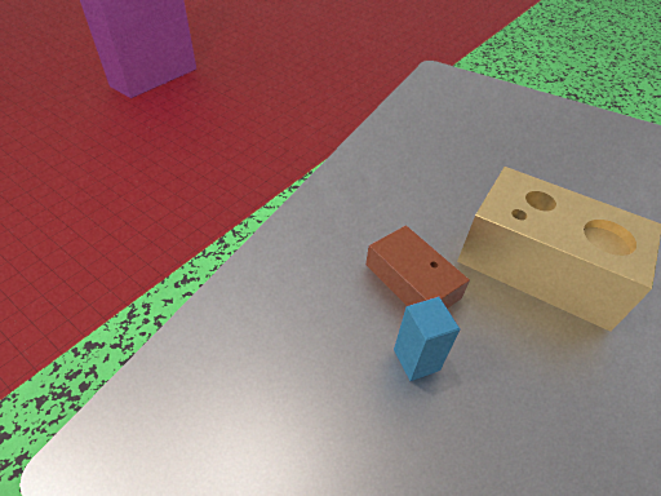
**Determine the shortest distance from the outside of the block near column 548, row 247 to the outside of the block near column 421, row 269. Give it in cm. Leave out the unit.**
2.4

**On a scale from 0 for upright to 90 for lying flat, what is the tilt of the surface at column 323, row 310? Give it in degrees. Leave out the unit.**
90

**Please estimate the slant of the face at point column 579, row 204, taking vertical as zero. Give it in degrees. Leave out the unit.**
90

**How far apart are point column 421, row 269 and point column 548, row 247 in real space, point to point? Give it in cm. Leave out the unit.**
8.4

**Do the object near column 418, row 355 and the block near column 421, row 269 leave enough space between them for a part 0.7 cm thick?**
Yes.

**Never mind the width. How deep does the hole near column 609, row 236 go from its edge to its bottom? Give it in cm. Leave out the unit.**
0.8

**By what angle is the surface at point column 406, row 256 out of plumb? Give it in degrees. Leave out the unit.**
90

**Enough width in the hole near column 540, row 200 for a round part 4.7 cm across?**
No.

